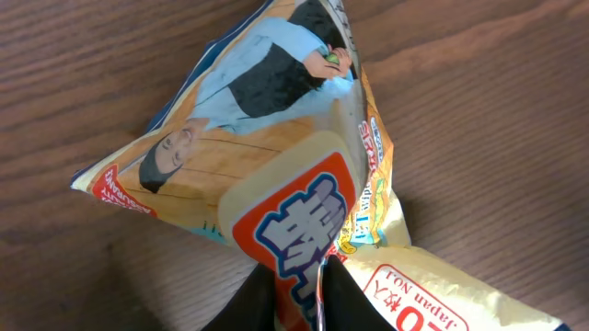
Is point (x=242, y=108) further back in the scene than point (x=183, y=18)? Write 1 for yes and 0 for no.
0
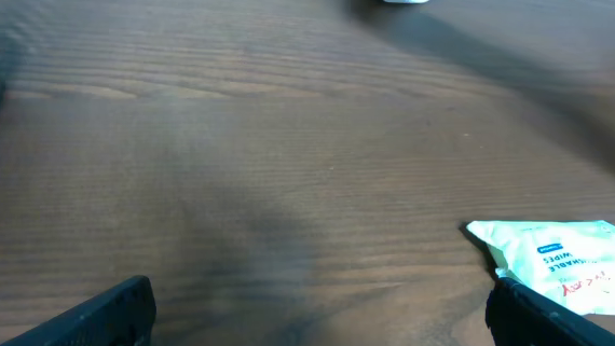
Is point (x=122, y=257) further back in the scene than point (x=104, y=92)? Write 1 for yes and 0 for no.
0
